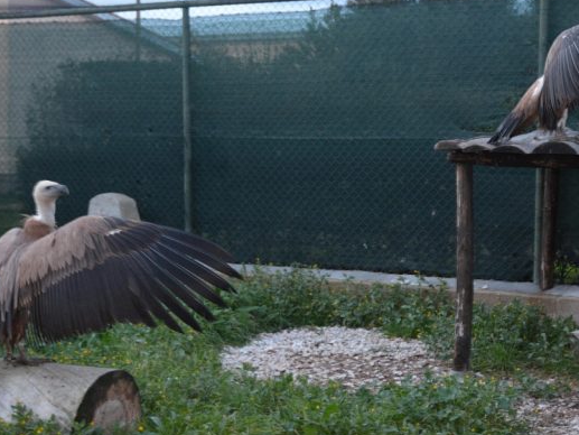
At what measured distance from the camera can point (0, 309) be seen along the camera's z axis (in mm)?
3900

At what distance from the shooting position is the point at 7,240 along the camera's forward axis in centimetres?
438

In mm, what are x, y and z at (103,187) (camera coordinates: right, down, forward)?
(-1679, -269, 8283)

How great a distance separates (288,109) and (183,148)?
3.40 ft

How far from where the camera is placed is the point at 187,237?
12.5ft

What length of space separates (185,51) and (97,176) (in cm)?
143

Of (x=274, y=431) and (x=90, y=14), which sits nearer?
(x=274, y=431)

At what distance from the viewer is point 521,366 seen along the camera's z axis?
548 centimetres

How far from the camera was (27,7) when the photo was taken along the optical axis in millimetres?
8541

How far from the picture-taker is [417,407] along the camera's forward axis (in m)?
4.37

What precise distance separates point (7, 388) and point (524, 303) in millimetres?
3725

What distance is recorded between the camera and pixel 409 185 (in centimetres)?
706

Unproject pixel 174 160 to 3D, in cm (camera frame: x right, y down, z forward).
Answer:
(-101, -49, 798)

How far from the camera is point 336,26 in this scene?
287 inches

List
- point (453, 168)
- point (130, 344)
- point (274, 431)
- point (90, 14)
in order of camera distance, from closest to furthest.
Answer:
1. point (274, 431)
2. point (130, 344)
3. point (453, 168)
4. point (90, 14)

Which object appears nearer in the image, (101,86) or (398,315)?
(398,315)

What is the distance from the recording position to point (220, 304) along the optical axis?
358 cm

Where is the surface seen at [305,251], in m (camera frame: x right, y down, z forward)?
(0.13, 0.28, 7.52)

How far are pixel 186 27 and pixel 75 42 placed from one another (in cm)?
124

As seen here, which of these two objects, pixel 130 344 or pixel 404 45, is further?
pixel 404 45

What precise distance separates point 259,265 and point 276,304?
75 cm

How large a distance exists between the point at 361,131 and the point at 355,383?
250 centimetres

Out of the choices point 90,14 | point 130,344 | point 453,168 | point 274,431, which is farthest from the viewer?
point 90,14
